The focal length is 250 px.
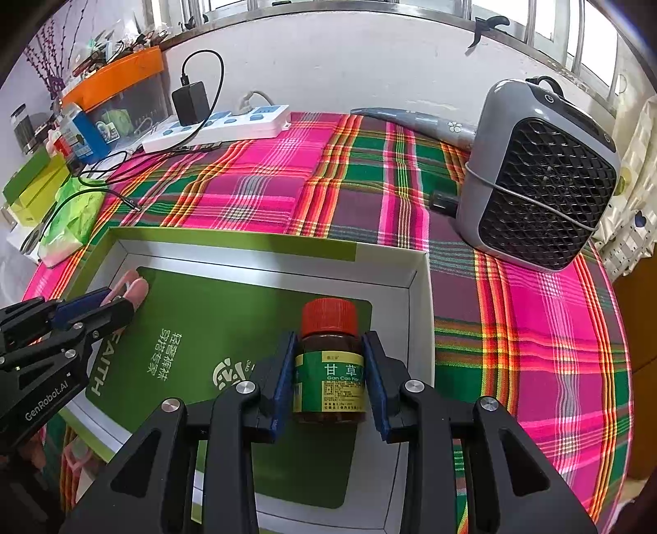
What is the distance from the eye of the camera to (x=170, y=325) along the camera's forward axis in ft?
0.46

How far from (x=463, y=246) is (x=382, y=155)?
147 mm

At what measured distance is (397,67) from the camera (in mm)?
341

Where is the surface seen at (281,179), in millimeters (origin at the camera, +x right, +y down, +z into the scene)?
(-41, -88, 217)

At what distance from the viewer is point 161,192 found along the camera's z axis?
228 millimetres

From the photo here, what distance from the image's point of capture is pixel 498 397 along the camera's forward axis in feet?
0.36

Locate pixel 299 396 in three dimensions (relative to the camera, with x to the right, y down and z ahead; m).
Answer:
(-0.011, 0.048, 0.092)

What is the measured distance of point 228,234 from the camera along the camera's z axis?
0.451 ft

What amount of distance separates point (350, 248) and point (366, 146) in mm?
197

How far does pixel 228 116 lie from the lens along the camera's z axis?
300 millimetres

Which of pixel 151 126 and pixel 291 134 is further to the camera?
pixel 151 126

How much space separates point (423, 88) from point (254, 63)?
34.7 cm

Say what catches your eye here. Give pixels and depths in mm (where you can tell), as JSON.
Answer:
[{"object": "plaid cloth", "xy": [329, 185], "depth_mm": 205}, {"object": "grey fan", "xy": [542, 177]}, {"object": "red-capped brown bottle", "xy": [329, 362], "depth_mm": 96}]

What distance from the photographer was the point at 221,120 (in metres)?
0.29

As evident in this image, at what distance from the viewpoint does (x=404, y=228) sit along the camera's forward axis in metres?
0.18

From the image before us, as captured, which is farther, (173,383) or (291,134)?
(291,134)

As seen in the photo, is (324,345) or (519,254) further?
(519,254)

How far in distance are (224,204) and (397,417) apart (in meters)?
0.21
